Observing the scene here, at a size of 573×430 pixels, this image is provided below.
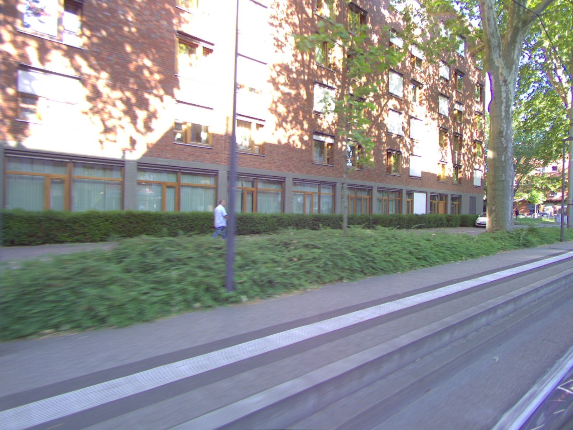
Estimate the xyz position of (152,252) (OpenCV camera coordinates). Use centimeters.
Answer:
(-195, 52, 516)

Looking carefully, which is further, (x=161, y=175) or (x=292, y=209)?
(x=292, y=209)

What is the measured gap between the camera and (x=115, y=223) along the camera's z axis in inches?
507

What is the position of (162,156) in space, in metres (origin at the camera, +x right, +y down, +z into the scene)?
(-5.56, -2.51, 15.87)

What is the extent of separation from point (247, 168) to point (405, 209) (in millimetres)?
15763

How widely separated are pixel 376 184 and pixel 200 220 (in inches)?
616

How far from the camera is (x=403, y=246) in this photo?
25.8 ft

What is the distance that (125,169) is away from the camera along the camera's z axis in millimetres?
14873

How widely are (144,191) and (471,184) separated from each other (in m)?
34.0

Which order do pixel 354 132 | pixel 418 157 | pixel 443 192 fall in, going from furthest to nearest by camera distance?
1. pixel 443 192
2. pixel 418 157
3. pixel 354 132

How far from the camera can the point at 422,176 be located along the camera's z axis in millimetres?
30897

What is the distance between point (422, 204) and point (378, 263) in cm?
2646

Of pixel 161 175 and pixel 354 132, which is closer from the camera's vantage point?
pixel 354 132

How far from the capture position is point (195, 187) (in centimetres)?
1736

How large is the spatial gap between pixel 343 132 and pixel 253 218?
10.6 metres

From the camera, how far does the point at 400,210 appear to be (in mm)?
29298

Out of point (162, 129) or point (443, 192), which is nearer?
point (162, 129)

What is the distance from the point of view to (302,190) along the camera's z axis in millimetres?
21848

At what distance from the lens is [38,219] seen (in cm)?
1139

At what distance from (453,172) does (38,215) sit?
3411cm

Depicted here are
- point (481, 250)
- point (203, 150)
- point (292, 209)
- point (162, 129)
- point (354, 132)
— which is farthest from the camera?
point (292, 209)

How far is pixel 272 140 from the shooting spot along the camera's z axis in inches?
785

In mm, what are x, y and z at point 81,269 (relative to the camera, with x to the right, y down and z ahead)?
(-2436, 623, 4209)
